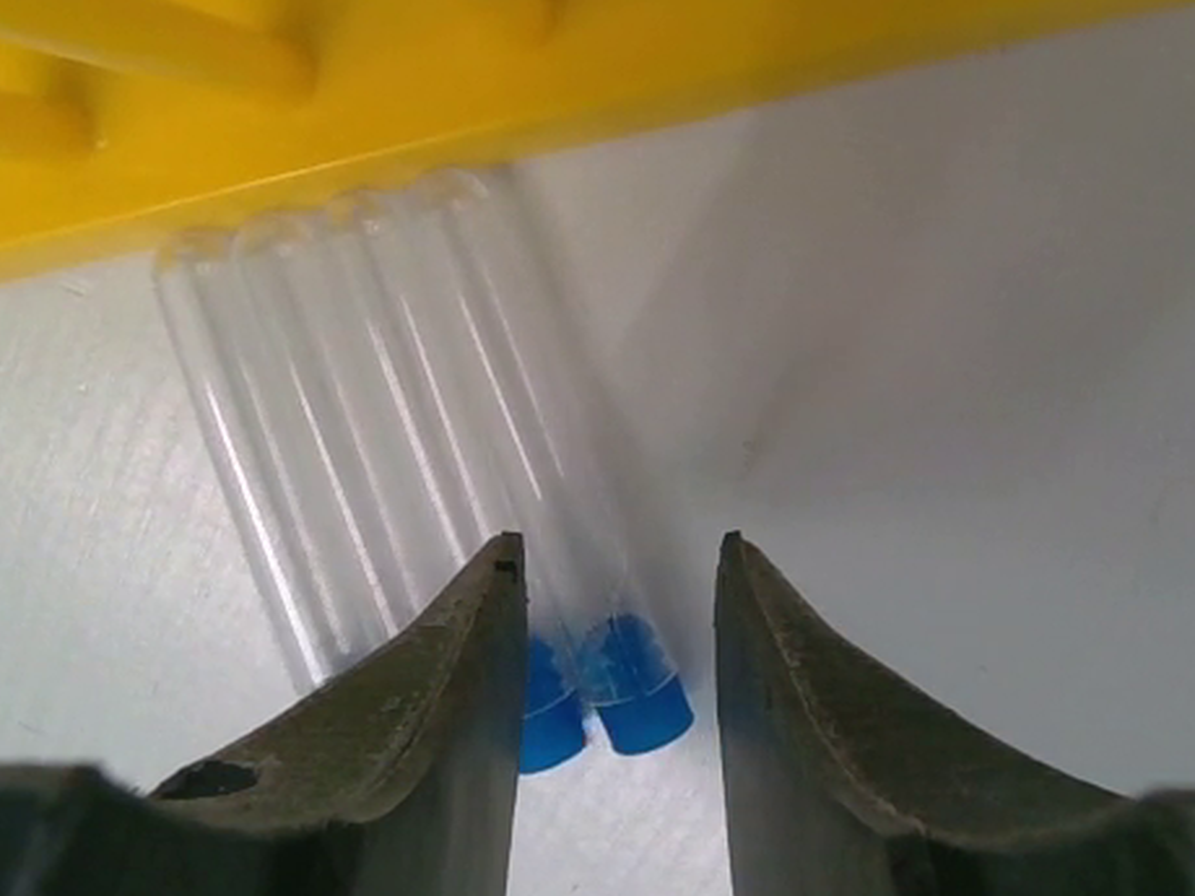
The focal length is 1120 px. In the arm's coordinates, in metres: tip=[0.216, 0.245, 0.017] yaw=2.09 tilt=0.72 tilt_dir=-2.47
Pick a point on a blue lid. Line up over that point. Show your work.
Blue lid: pixel (642, 720)
Spot straight below the gripper: (632, 536)
Offset right in the picture ≈ 0.003 m
Offset up in the picture ≈ -0.026 m
Picture right, in the arm's axes = (cos(yaw), sin(yaw)) = (cos(2.09), sin(2.09)) = (-0.496, 0.868)
Picture up, in the arm's axes = (-sin(yaw), cos(yaw)) = (-0.868, -0.496)
Move = offset right × picture right + offset up × picture up = 0.003 × (-0.496, 0.868) + (-0.026) × (-0.868, -0.496) = (0.021, 0.015) m
New position = tip + move = (0.216, 0.245) + (0.021, 0.015) = (0.237, 0.260) m
Length of the move = √(0.021² + 0.015²) = 0.026 m
Lined up to begin with (within 0.02 m)? 0.026 ≥ 0.02, so no
